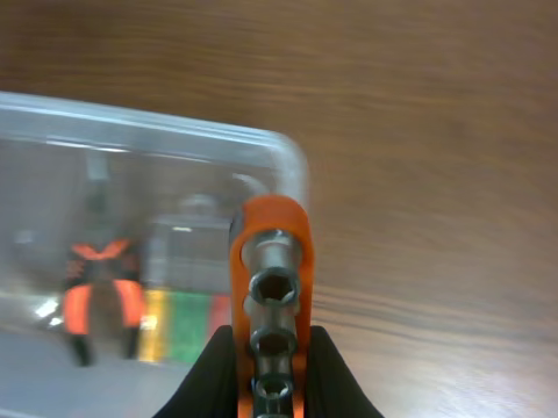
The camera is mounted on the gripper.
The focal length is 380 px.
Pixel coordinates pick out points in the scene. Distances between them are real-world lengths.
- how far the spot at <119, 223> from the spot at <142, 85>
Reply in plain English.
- A straight line from the spot at <119, 223> to the spot at <142, 85> would be 11.1 centimetres long.
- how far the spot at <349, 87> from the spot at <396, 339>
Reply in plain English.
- A straight line from the spot at <349, 87> to the spot at <396, 339> would be 19.2 centimetres long.
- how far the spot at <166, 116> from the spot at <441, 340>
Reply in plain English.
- A straight line from the spot at <166, 116> to the spot at <441, 340> would be 26.9 centimetres long.
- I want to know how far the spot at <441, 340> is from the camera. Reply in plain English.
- The depth of the spot at <441, 340> is 28.2 centimetres.
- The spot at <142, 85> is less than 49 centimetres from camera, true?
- Yes
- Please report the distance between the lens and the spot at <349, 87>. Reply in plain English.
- Judging by eye, the spot at <349, 87> is 28.3 centimetres from the camera.
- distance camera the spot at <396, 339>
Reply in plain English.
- The scene depth at the spot at <396, 339> is 28.4 centimetres.
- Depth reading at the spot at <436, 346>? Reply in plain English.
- Judging by eye, the spot at <436, 346> is 28.3 centimetres from the camera.
